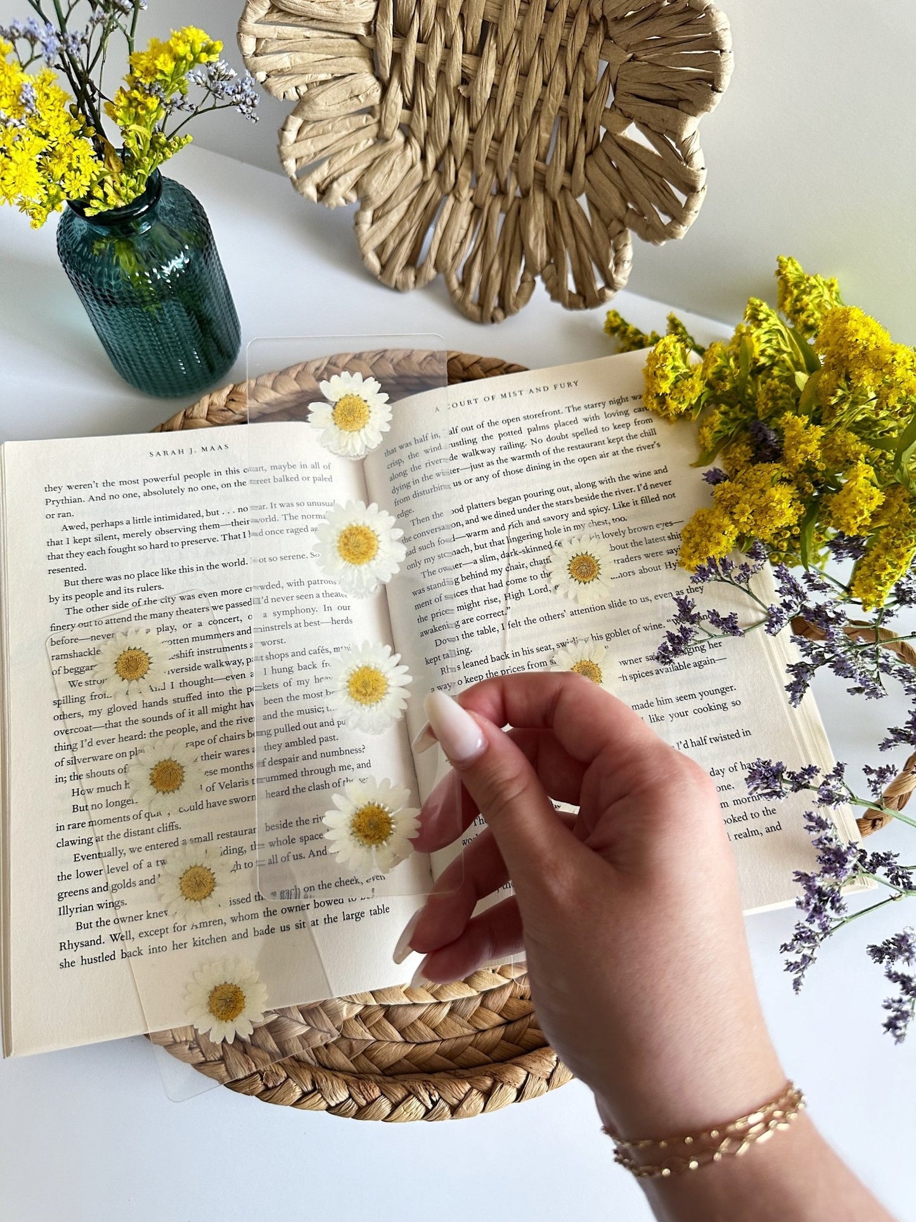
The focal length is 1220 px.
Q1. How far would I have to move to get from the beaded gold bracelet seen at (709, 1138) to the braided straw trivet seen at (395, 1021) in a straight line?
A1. roughly 12.5 centimetres

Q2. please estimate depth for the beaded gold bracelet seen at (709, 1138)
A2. roughly 33.1 centimetres

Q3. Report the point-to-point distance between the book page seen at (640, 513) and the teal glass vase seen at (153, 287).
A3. roughly 19.5 centimetres

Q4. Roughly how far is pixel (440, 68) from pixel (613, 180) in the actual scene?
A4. roughly 7.5 centimetres

